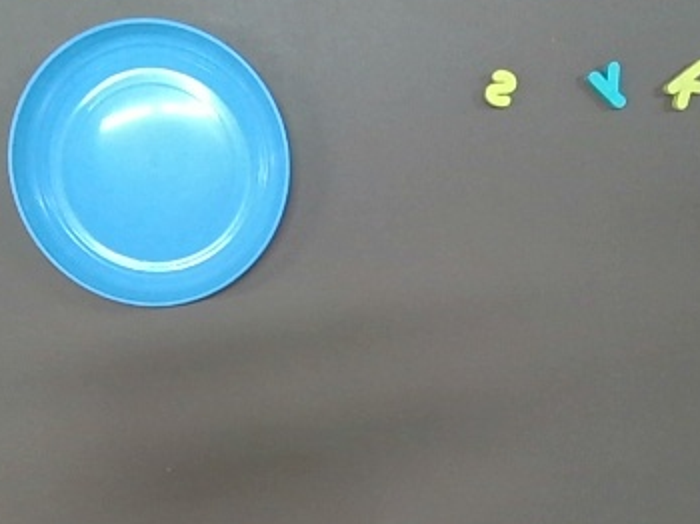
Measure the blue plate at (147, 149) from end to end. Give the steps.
True span ≈ 19.8 cm
Opposite edges: (47, 60), (251, 264)
Apparent span = √((251 − 47)² + (264 − 60)²) = 288 px
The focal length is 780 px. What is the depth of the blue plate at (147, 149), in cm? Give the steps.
Depth = focal length × true span / apparent span = 780 × 19.8 / 288 = 53.6 cm
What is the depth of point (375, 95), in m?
0.560
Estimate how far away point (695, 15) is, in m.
0.551
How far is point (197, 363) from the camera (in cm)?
60.9
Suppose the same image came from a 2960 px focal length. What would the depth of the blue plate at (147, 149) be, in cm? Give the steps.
Depth = focal length × true span / apparent span = 2960 × 19.8 / 288 = 203.5 cm
